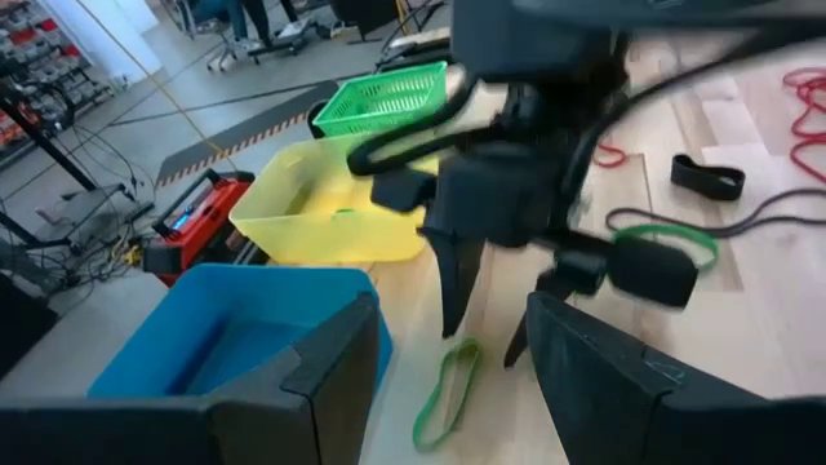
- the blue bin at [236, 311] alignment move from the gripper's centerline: Left by 172 millimetres, then down by 136 millimetres.
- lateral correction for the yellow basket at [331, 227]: Left.
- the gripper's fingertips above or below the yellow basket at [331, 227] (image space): Below.
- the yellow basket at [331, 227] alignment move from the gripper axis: Left by 83 millimetres, then down by 58 millimetres.
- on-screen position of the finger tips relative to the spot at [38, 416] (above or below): Above.
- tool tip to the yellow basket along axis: 237 millimetres.
